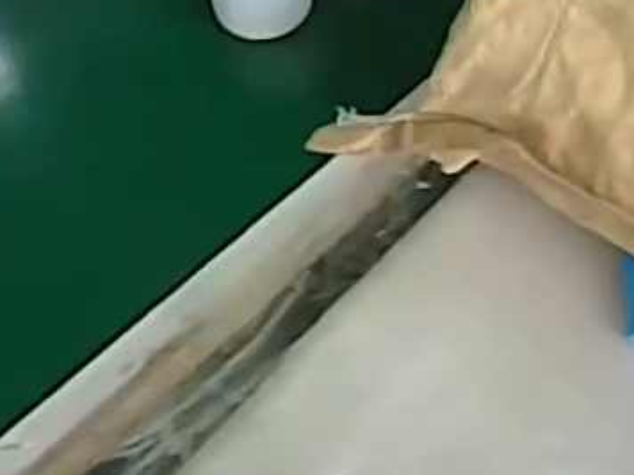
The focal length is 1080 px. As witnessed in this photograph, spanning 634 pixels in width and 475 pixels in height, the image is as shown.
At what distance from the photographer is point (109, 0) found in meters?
0.830

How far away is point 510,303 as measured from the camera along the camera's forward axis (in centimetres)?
52.8

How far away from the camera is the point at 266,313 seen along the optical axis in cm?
54.5

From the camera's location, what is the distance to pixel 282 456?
1.666 feet

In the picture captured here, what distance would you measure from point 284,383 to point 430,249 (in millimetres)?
95

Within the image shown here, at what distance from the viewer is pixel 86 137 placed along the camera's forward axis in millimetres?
849

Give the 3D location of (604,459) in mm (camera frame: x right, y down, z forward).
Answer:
(134, 104, 498)

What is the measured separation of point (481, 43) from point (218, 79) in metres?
0.421

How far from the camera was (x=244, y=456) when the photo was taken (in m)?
0.510

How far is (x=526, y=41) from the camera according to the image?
16.87 inches

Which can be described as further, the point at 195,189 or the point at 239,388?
the point at 195,189

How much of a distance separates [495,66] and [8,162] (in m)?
0.507

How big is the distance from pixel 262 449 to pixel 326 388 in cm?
4.0

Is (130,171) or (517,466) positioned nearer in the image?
(517,466)

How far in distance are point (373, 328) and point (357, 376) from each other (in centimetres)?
2.4

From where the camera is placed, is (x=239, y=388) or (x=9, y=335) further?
(x=9, y=335)

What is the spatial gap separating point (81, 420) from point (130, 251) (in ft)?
1.143

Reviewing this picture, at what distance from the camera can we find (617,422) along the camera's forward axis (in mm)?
508

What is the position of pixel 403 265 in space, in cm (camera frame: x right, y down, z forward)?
(4.4, 1.4, 53.9)

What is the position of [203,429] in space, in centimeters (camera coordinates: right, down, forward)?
(-4.9, 8.7, 51.7)

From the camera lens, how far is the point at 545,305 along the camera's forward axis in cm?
52.5
